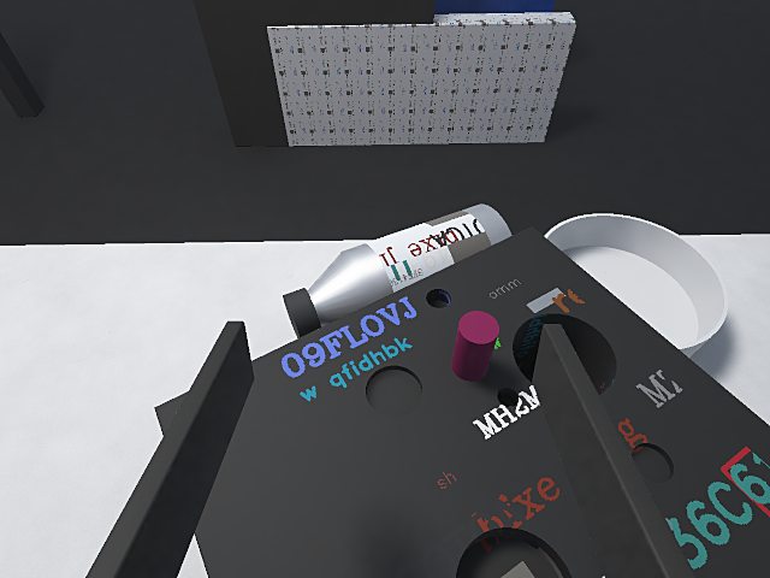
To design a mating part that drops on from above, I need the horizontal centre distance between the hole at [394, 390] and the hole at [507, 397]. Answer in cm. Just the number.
4.5

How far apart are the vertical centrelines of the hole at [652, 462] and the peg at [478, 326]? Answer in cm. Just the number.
7.4

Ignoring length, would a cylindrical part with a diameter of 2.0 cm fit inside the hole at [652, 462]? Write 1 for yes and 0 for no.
0

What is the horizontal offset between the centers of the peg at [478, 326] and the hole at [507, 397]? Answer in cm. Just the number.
2.0

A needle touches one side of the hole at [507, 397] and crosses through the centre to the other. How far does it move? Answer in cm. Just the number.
0.8

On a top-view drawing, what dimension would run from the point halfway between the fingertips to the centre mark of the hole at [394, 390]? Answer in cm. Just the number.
2.8

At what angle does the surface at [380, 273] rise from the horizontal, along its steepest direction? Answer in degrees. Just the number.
24

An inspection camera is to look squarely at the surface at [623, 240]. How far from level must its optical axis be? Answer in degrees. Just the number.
3

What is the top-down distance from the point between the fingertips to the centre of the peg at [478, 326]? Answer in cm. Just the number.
5.1

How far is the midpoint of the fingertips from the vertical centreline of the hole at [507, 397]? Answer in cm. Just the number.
5.2

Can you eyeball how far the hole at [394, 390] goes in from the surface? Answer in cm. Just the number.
0.3

